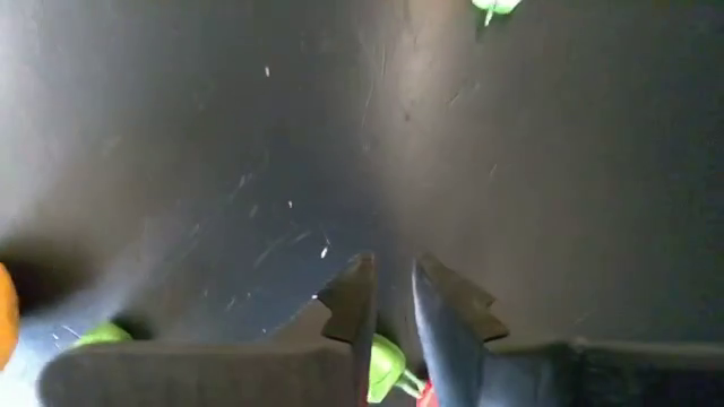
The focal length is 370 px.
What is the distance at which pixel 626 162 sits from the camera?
0.621ft

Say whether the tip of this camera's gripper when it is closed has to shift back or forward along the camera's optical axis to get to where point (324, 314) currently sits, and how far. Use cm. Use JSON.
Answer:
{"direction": "back", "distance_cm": 4.4}

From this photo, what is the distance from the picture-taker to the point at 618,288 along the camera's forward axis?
191 mm

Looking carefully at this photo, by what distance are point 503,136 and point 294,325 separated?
0.537 ft

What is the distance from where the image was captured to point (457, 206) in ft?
0.63

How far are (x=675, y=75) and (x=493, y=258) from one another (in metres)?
0.13

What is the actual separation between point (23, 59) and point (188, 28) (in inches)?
3.62

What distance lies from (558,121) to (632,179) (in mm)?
49

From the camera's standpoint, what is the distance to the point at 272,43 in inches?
7.57

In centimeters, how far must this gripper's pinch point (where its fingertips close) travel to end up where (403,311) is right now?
9.3

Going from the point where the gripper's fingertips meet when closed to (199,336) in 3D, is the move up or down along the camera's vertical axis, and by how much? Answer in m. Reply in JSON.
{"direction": "down", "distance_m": 0.052}

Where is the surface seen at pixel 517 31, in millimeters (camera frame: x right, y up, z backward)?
(79, 91, -189)

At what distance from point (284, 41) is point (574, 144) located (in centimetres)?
16.1

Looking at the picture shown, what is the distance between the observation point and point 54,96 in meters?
0.20

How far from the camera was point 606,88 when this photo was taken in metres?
0.19

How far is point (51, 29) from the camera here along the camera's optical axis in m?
0.20

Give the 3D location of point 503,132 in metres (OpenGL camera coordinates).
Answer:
(0.073, 0.038, -0.191)

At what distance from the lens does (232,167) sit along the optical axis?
19.5 cm

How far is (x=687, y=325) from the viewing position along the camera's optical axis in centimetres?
19.1

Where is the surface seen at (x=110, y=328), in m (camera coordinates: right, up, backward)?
(-0.136, -0.065, -0.194)

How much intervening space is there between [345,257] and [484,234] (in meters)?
0.07

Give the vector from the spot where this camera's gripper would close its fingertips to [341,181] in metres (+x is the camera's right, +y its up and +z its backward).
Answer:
(-0.022, 0.032, -0.084)
